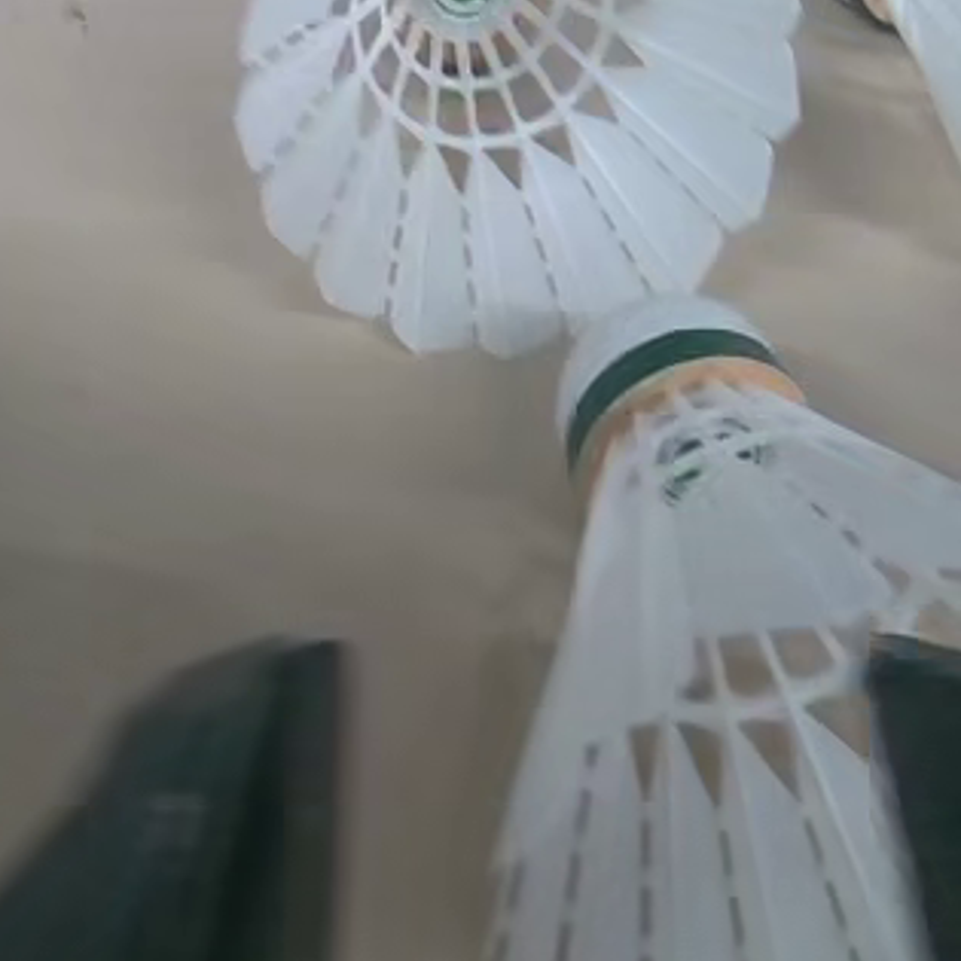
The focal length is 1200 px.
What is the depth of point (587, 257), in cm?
16.5
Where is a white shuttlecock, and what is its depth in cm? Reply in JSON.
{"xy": [517, 105], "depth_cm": 16.3}
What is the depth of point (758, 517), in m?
0.130
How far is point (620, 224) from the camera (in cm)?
16.5
